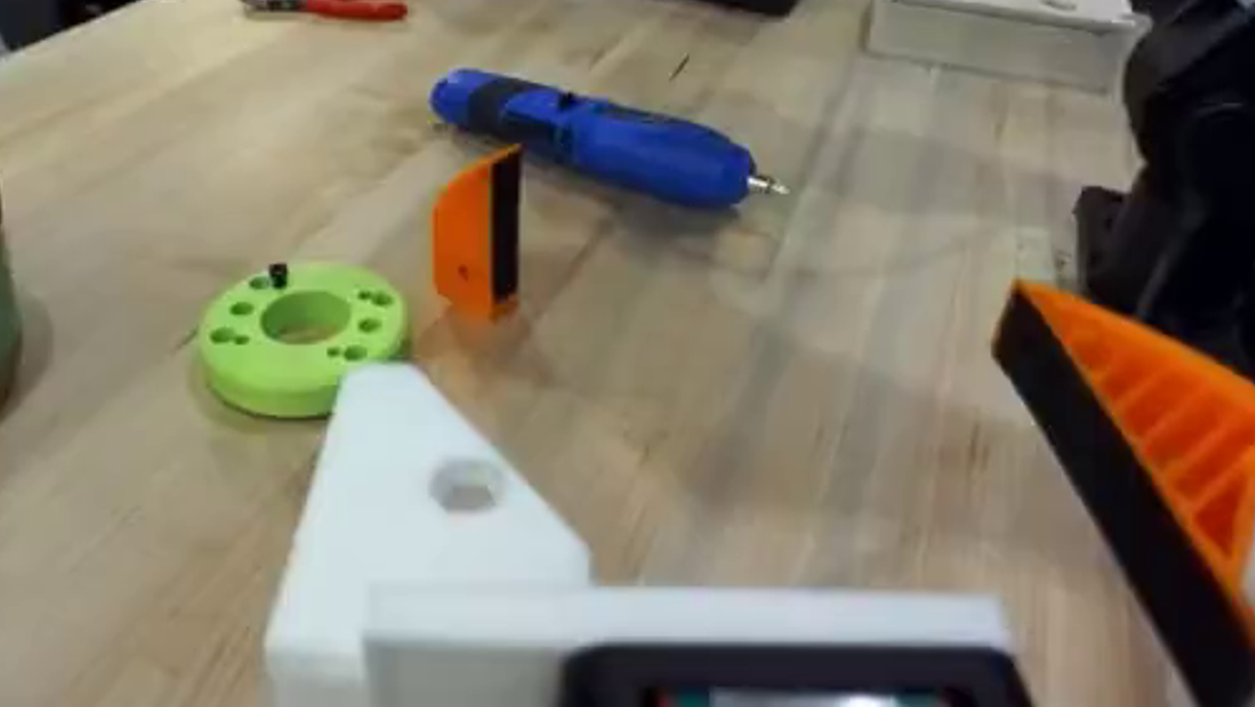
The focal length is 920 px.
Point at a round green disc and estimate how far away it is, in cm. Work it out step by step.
Position in the image: (282, 338)
Edges: (199, 340), (403, 340)
Size in pixels = 403 - 199 = 204 px
True size ≈ 8.4 cm
Distance = focal length × true size / size in pixels = 920 × 8.4 / 204 = 37.9 cm
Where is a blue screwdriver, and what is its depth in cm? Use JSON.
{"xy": [657, 154], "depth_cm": 50.7}
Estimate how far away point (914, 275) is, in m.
0.49
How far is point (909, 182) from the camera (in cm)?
56.8
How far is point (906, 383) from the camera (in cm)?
42.1
